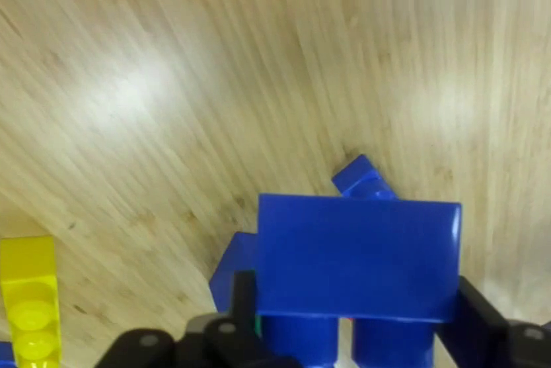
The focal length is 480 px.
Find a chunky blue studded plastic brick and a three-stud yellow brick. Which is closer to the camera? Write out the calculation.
Chunky blue studded plastic brick: at (358, 255), depth ≈ 14.9 cm
Three-stud yellow brick: at (29, 267), depth ≈ 30.6 cm
Compare the depths: 14.9 < 30.6
Closer: chunky blue studded plastic brick
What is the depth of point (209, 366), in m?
0.114
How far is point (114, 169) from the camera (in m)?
0.306
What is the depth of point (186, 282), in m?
0.410
